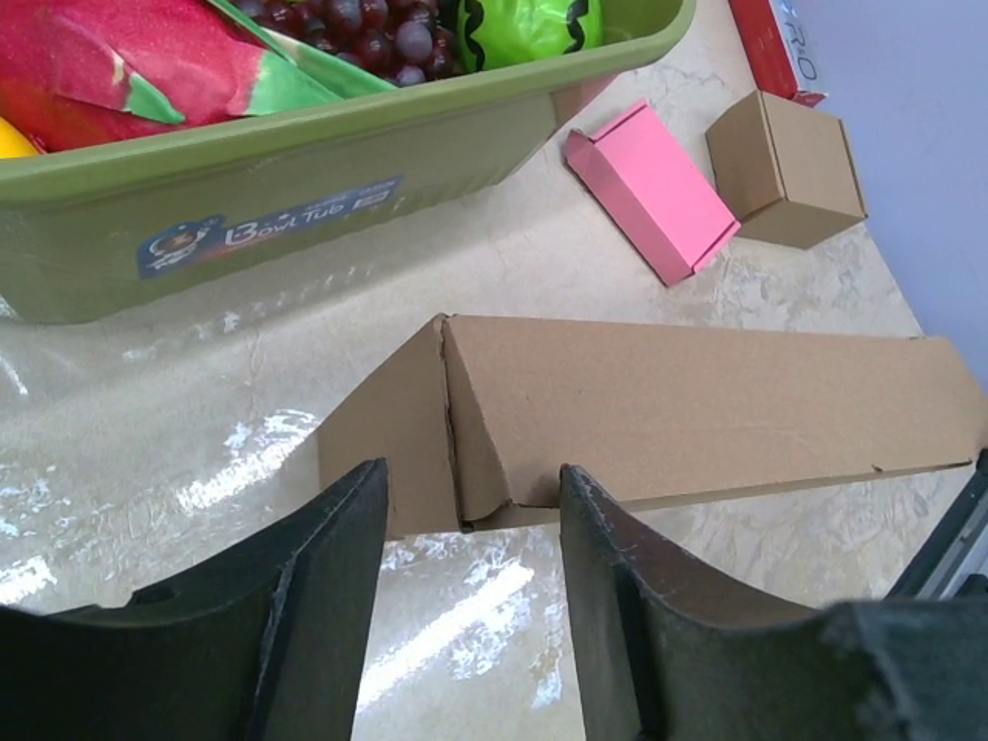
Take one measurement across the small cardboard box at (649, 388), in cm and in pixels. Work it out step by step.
True size ≈ 5.7 cm
Opposite edges: (644, 325), (659, 505)
Size in pixels = √((659 - 644)² + (505 - 325)²) = 181 px
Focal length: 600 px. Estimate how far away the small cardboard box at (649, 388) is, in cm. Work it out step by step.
Depth = focal length × true size / size in pixels = 600 × 5.7 / 181 = 18.9 cm
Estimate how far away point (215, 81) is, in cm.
23.2
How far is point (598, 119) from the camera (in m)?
0.483
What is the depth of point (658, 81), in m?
0.533
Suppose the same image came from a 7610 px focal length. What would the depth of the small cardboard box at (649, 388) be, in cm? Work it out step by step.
Depth = focal length × true size / size in pixels = 7610 × 5.7 / 181 = 239.7 cm
